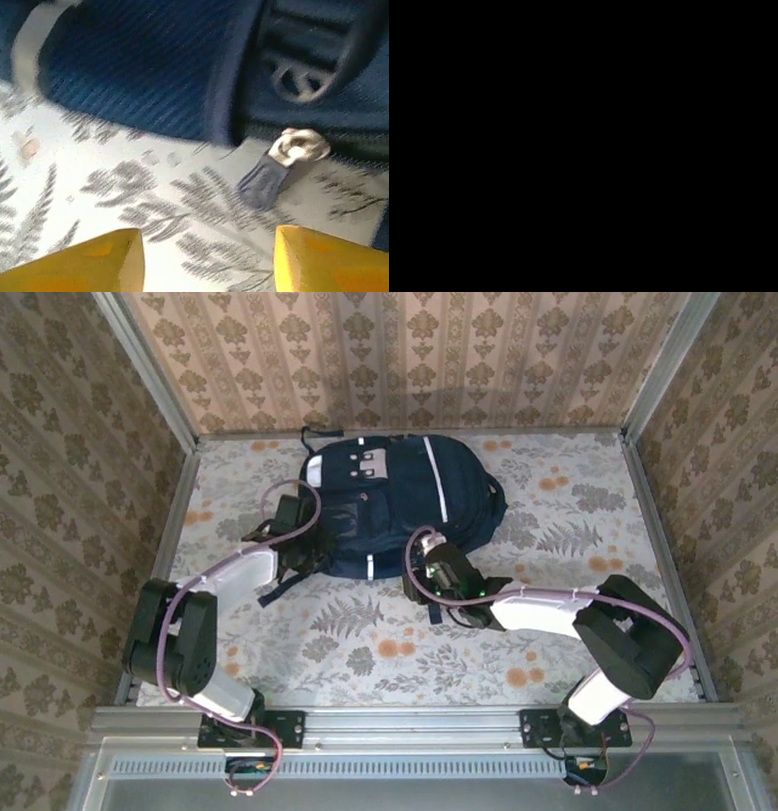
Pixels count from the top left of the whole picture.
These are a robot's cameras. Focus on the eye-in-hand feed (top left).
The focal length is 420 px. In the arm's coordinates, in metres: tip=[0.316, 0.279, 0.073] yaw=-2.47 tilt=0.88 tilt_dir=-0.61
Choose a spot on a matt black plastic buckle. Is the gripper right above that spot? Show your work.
Matt black plastic buckle: at (319, 40)
Spot straight below the gripper: (263, 250)
Gap right in the picture: about 0.028 m
Gap up in the picture: about 0.050 m
Picture right, in the arm's axes = (cos(yaw), sin(yaw)) = (cos(-2.47), sin(-2.47)) = (-0.783, -0.622)
Picture up, in the arm's axes = (-sin(yaw), cos(yaw)) = (0.622, -0.783)
Move = gap right * picture right + gap up * picture up = 0.028 * (-0.783, -0.622) + 0.050 * (0.622, -0.783) = (0.009, -0.057) m
Target = tip + move = (0.316, 0.279) + (0.009, -0.057) = (0.325, 0.222) m
Length of the move = sqrt(0.009^2 + (-0.057)^2) = 0.058 m
Lined up (within 0.02 m)? 0.058 >= 0.02, so no
